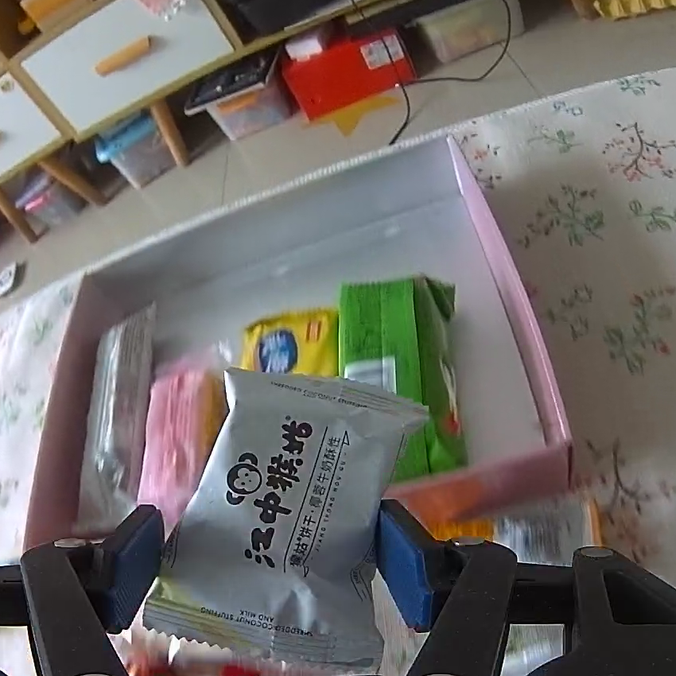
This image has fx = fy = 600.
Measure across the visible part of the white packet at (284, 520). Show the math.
True size ≈ 6.7 cm
Edges: (258, 656), (312, 377)
Size in pixels = √((312 - 258)² + (656 - 377)²) = 284 px
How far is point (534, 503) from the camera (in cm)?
21.4
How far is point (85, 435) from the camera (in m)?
0.324
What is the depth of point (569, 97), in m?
0.330
